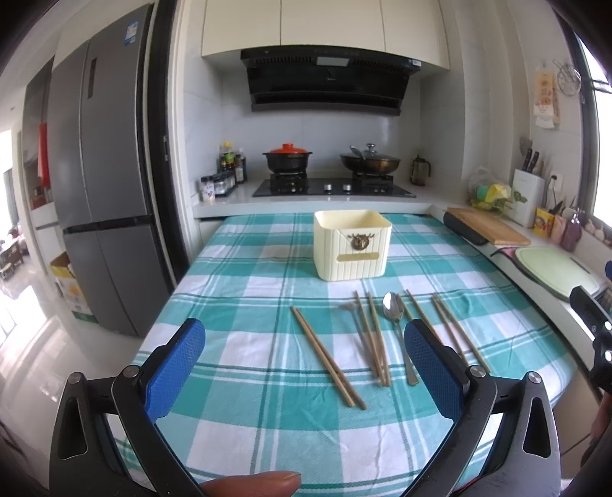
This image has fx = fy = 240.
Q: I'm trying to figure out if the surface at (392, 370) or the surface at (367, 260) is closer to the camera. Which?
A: Pretty sure it's the surface at (392, 370).
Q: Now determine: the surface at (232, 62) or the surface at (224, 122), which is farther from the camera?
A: Farther: the surface at (224, 122)
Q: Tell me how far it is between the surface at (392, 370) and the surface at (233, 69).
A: Just about 61.2 inches.
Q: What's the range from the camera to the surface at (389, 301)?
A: 16.8 inches.
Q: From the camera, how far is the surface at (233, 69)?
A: Around 40.7 inches.
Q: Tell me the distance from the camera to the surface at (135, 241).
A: The depth is 35.2 inches.
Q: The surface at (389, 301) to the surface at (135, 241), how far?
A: That's roughly 41.9 inches.
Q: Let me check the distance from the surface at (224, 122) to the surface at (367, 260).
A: 50.0 inches or so.
